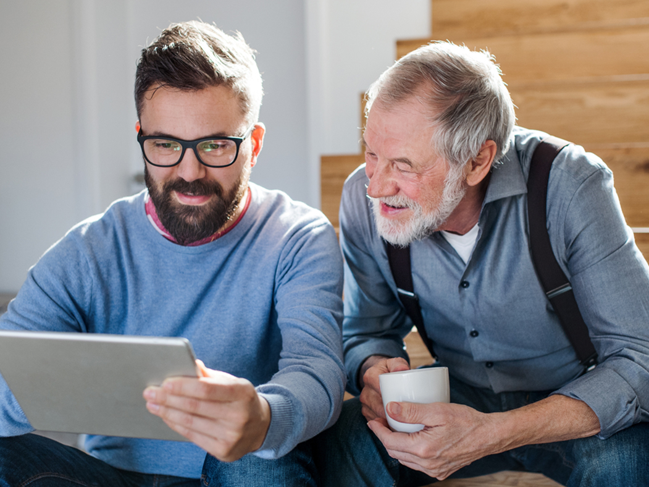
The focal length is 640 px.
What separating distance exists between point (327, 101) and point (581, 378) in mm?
1922

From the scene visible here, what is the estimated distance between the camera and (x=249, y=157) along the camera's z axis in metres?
1.29

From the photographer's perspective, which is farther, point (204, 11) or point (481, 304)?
point (204, 11)

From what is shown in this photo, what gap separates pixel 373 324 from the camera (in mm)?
1399

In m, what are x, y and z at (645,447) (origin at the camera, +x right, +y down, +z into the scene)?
(0.54, 0.34, 1.09)

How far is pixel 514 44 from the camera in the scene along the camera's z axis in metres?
2.28

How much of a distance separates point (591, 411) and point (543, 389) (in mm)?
273

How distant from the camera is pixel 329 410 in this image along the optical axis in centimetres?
101

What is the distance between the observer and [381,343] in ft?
4.40

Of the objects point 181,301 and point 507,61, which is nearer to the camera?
point 181,301

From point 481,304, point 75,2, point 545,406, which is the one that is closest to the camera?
point 545,406

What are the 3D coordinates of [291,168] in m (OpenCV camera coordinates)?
(-0.16, -0.36, 3.11)

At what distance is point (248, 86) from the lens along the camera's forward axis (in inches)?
49.5

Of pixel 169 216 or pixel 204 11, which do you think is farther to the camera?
pixel 204 11

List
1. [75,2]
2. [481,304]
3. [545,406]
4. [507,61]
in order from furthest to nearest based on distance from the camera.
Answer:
[75,2] > [507,61] > [481,304] > [545,406]

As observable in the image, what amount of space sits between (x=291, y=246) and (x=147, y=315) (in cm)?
31

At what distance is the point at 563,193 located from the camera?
123 cm

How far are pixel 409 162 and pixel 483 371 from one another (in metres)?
0.47

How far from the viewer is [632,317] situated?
3.74 feet

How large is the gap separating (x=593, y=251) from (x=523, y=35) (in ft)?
4.37

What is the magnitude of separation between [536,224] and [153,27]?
102 inches

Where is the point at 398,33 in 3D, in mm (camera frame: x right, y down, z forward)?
(311, -880, 2712)

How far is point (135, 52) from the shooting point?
10.6 ft
